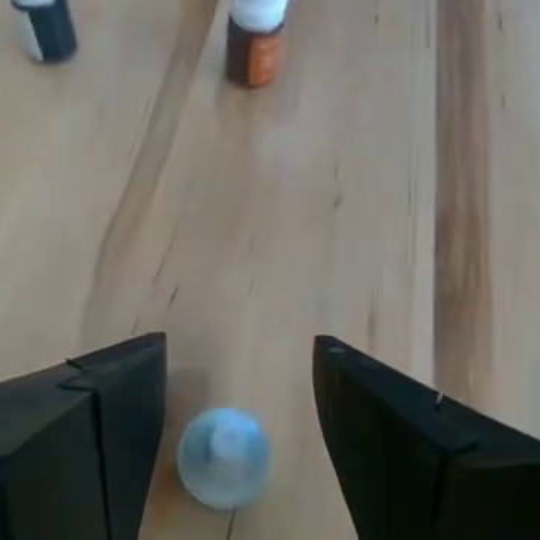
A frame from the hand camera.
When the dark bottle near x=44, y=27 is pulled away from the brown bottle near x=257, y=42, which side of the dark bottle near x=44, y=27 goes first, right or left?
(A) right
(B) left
B
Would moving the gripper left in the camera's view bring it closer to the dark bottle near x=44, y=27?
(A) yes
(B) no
A
